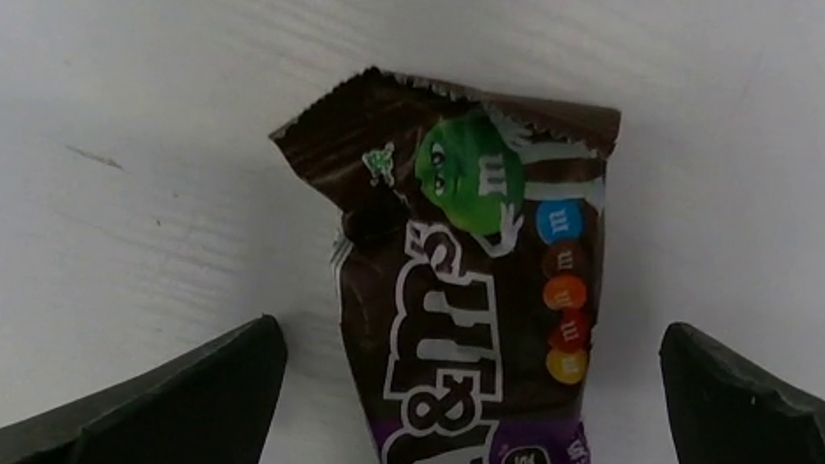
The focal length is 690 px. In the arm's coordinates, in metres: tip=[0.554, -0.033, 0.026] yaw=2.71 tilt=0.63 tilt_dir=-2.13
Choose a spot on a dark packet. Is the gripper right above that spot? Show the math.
Dark packet: at (467, 190)
Going straight down, the gripper lands at: (471, 334)
Offset right in the image ≈ -0.002 m
Offset up in the image ≈ 0.035 m
Image right, in the arm's axes = (cos(yaw), sin(yaw)) = (cos(2.71), sin(2.71)) = (-0.908, 0.418)
Image up, in the arm's axes = (-sin(yaw), cos(yaw)) = (-0.418, -0.908)
Move = offset right × image right + offset up × image up = -0.002 × (-0.908, 0.418) + 0.035 × (-0.418, -0.908) = (-0.013, -0.033) m
New position = tip + move = (0.554, -0.033) + (-0.013, -0.033) = (0.541, -0.066) m
Distance to move = √((-0.013)² + (-0.033)²) = 0.035 m
Lined up (within 0.02 m)? 0.035 ≥ 0.02, so no
